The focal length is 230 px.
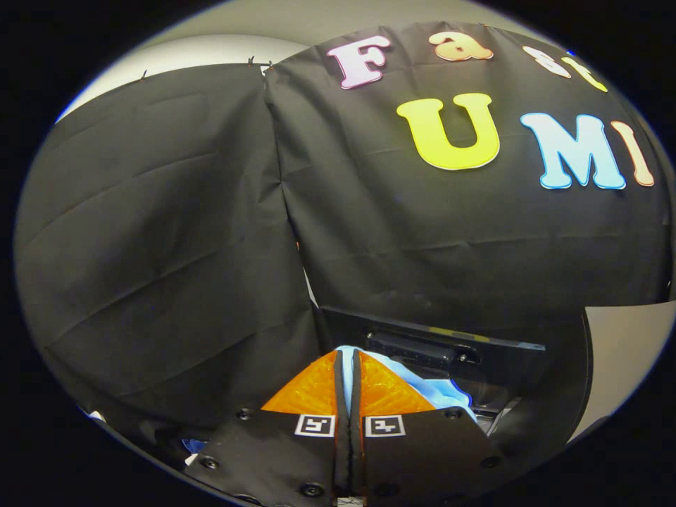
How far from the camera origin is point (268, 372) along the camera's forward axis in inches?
29.12

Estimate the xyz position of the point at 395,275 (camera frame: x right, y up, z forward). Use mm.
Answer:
(207, -91, 809)

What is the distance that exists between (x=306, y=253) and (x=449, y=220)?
520 millimetres

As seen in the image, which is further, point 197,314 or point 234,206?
point 234,206

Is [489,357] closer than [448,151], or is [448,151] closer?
[489,357]

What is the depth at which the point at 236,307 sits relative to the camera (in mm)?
700

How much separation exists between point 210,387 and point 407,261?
2.946 ft

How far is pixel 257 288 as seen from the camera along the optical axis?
0.746m

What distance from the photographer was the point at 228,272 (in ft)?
2.263

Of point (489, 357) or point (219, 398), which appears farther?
point (219, 398)

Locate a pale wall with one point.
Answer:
[628,338]

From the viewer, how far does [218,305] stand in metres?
0.663

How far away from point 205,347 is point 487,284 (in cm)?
99.6

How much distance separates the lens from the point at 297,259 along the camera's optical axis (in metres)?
0.834

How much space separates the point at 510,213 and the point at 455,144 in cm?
30.8

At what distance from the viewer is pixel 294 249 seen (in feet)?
2.718

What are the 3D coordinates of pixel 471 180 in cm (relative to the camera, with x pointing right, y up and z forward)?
(41.8, 27.3, 61.0)

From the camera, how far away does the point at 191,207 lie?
1.990 feet
